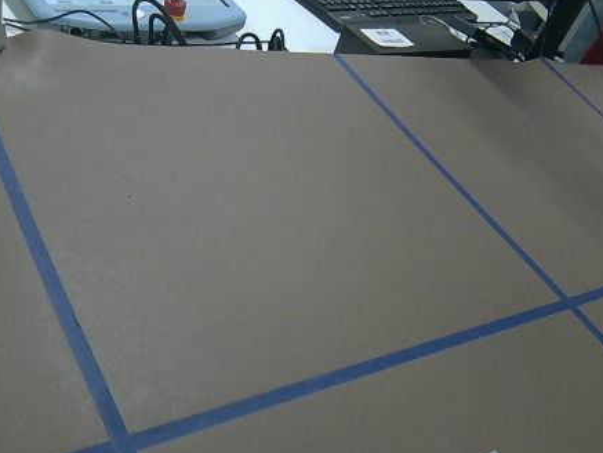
### What's the additional depth of the spot at pixel (x=203, y=32) compared with the spot at pixel (x=340, y=98)?
The spot at pixel (x=203, y=32) sits 8.1 inches further back.

### Where along the depth axis is the spot at pixel (x=135, y=333), counting from the camera?
14.9 inches or so.

### Judging by depth only, is the spot at pixel (x=447, y=32) nearer to the viewer than the spot at pixel (x=501, y=200)?
No

### Between the spot at pixel (x=340, y=98) and the spot at pixel (x=135, y=333), what's the distance?
They're about 15.4 inches apart.

